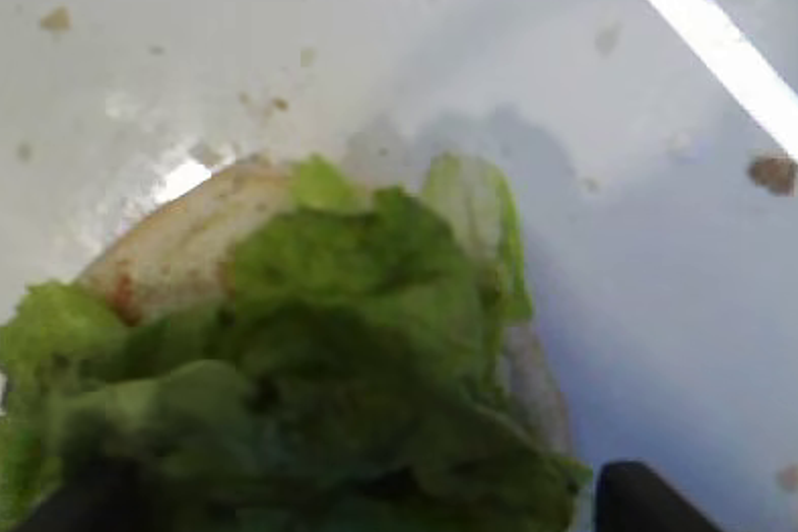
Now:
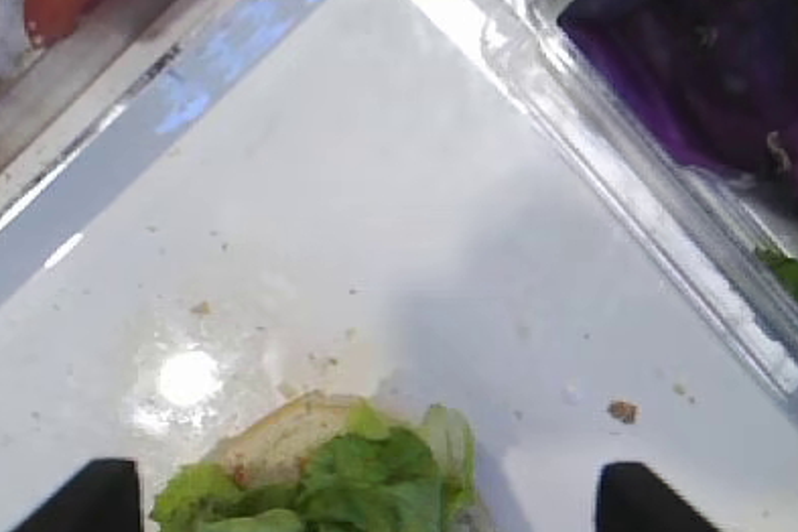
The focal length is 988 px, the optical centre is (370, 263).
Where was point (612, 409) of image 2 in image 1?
[755, 169]
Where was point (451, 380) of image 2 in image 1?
[481, 130]
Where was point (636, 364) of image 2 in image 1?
out of view
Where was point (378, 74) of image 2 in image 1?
out of view
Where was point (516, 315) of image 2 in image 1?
[594, 12]
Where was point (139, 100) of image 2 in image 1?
out of view
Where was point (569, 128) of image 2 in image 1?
out of view
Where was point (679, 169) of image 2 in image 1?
out of view
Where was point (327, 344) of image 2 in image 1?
[271, 74]
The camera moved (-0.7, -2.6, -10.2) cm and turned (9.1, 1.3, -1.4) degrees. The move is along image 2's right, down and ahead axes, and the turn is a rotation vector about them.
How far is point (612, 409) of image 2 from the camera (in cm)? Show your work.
In image 1: (755, 169)
Lens distortion: small
Corrected for the turn = (755, 169) rotated by (-9.1, -1.3, 1.4) degrees = (729, 335)
Shift in x = 729 - 612 = 117 px
Pixels from centre = 729 - 370 = 359 px
Depth = (focal length · move right - pixels from centre · move ahead) / shift = (988 · (-0.7) - 359 · (-10.2)) / 117 = (-691.6 - (-3661.8)) / 117 = 2970.2 / 117 = 25.4 cm
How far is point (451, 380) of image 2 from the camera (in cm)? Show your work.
In image 1: (481, 130)
Lens distortion: small
Corrected for the turn = (481, 130) rotated by (-9.1, -1.3, 1.4) degrees = (459, 290)
Shift in y = 290 - 380 = -90 px
Pixels from centre = 290 - 263 = 27 px
Depth = (focal length · move down - pixels from centre · move ahead) / shift = (988 · (-2.6) - 27 · (-10.2)) / (-90) = (-2568.8 - (-275.4)) / (-90) = -2293.4 / (-90) = 25.5 cm
